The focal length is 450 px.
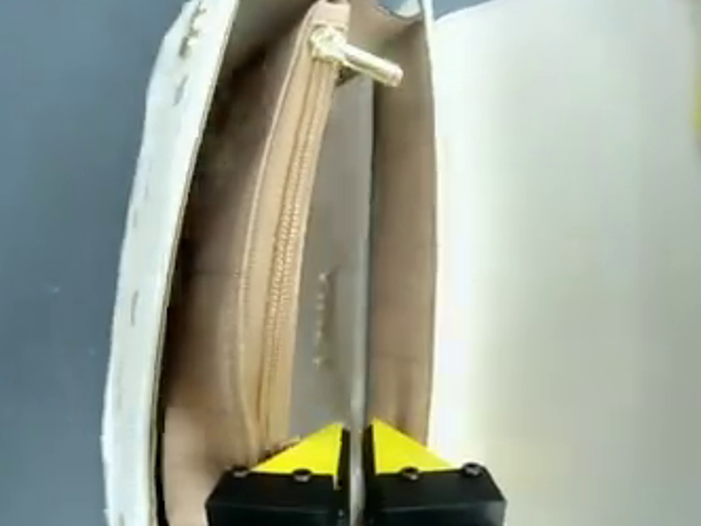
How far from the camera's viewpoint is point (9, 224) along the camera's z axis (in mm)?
155

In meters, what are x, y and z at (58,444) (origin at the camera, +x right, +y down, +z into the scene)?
(-0.135, 0.084, 0.163)

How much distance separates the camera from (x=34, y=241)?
16.3 centimetres

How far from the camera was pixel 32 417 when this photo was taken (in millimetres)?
157

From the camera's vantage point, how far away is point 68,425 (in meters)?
0.167

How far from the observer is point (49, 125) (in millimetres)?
165

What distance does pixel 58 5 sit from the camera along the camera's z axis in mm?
161

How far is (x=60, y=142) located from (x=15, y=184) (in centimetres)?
2.8

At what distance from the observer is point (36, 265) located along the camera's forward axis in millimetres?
163

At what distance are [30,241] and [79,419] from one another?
0.083 metres

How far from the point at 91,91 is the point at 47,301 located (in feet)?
0.324

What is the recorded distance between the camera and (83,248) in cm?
17.6

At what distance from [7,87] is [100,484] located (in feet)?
0.631

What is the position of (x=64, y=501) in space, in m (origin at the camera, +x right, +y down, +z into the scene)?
(-0.138, 0.115, 0.161)

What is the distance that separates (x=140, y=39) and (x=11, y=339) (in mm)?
156

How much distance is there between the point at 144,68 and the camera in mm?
190

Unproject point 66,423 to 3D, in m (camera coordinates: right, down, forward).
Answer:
(-0.130, 0.074, 0.167)

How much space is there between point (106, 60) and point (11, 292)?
4.63 inches
